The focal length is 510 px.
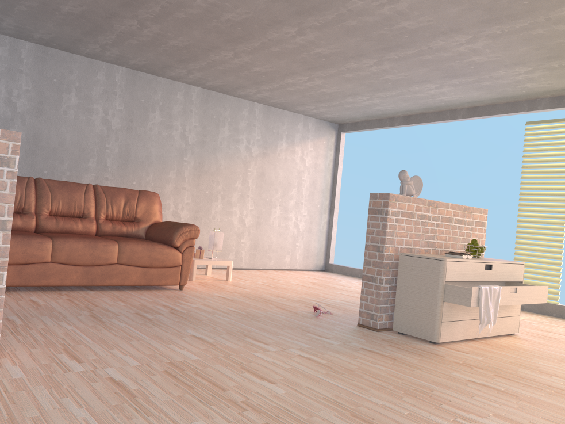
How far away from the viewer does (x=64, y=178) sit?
5899 millimetres

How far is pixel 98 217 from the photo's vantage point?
16.8ft

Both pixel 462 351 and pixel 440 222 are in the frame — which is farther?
pixel 440 222

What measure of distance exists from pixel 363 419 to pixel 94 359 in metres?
1.34

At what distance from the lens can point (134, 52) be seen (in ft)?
18.5

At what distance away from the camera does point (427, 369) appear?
2925 mm

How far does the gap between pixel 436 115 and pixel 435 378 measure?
16.5 ft

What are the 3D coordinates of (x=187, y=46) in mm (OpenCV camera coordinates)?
(-989, -1710, 5275)

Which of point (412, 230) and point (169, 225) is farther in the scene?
point (169, 225)

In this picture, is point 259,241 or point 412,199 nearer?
point 412,199

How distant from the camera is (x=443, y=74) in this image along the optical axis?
5403 millimetres

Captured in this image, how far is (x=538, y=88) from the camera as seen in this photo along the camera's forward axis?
5.57m

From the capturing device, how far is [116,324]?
10.8 ft

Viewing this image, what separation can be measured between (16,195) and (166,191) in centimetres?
224

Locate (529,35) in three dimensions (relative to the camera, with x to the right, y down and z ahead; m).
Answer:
(2.03, -1.44, 4.20)

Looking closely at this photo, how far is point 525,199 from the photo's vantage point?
6.02 metres

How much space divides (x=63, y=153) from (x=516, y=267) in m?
4.90

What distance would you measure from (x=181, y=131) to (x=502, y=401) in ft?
17.5

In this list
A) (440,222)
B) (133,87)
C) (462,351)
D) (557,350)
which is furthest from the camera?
(133,87)

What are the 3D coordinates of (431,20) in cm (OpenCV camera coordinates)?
(119, -153, 408)

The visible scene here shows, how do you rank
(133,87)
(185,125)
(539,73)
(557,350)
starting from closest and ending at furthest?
1. (557,350)
2. (539,73)
3. (133,87)
4. (185,125)

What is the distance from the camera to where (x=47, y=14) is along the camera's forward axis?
4.72m

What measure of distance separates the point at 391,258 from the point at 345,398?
1.80 m
